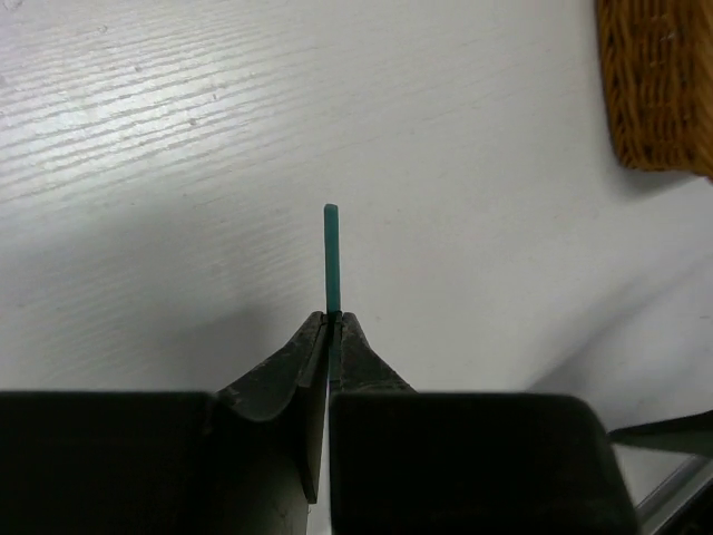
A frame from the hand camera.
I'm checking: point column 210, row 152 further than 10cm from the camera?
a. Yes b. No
a

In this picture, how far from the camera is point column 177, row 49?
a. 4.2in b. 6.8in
b

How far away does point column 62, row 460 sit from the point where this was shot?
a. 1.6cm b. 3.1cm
b

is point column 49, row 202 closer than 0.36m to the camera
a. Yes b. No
a

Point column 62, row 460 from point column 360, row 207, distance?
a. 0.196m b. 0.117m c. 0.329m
a

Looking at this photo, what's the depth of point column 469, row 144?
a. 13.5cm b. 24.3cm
b

